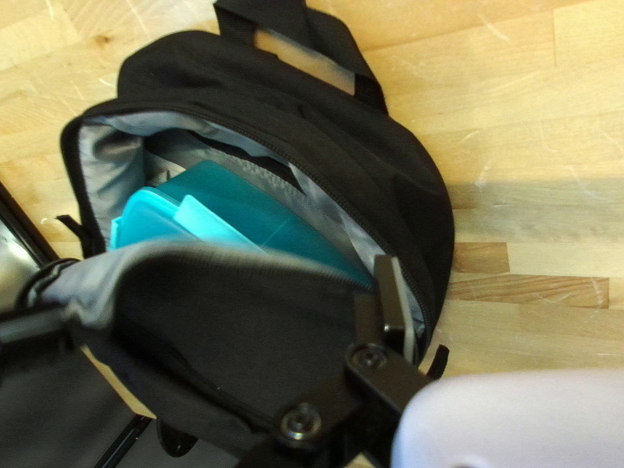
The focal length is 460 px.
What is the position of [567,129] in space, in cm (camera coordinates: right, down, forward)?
(14.1, -5.8, 24.8)

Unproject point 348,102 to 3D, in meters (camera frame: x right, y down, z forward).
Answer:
(0.022, -0.080, 0.280)

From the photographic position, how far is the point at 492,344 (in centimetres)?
36.8

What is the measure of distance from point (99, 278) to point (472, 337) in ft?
0.931

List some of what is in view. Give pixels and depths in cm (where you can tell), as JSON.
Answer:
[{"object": "turquoise plastic lunch box", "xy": [270, 216], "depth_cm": 31.1}, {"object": "teal lunch box", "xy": [226, 208], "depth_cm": 30.1}, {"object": "handle strap", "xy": [265, 13]}]

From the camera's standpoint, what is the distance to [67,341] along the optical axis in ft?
0.810

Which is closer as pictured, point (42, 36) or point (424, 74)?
point (424, 74)

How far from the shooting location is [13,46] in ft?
1.367

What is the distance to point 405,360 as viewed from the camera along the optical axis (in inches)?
4.07

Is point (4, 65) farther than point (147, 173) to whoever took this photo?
Yes

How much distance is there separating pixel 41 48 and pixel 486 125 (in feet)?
1.205

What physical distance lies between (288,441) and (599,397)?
0.189ft

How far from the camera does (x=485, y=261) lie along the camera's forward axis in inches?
12.72

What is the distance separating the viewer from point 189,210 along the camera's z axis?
0.956ft

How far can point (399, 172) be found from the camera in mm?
281

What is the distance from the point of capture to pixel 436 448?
6.8cm

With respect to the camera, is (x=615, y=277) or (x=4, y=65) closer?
(x=615, y=277)
